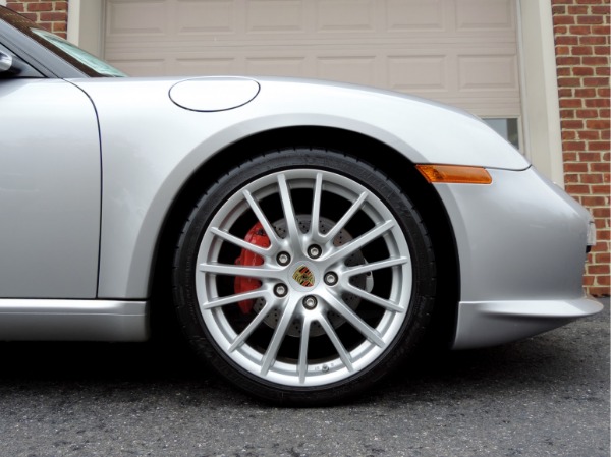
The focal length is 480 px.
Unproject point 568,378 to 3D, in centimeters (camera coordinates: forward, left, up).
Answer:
(166, -90, -51)

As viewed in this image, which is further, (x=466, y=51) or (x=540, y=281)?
(x=466, y=51)

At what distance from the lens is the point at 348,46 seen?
406cm

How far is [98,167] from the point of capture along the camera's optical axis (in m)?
1.37

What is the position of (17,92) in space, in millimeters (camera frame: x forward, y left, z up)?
(1423, 848, 402)

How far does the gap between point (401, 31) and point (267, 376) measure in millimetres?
3547

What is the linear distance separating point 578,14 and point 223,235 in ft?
12.2

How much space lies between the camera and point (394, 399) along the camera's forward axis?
1.44m

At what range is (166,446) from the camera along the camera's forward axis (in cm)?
115

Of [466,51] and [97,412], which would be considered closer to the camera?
[97,412]

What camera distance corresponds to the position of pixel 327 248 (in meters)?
1.38

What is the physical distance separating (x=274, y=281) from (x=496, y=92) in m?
3.43

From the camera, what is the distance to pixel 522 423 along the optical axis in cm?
128

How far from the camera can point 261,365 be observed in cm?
137

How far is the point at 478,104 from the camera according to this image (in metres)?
4.05

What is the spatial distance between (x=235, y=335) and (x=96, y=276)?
429 millimetres

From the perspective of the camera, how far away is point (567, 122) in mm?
3686

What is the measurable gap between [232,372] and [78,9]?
3.59 meters

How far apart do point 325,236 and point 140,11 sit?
3643mm

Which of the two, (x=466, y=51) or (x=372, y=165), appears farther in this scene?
(x=466, y=51)

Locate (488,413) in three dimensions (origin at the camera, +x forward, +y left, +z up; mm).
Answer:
(1345, -509, -517)
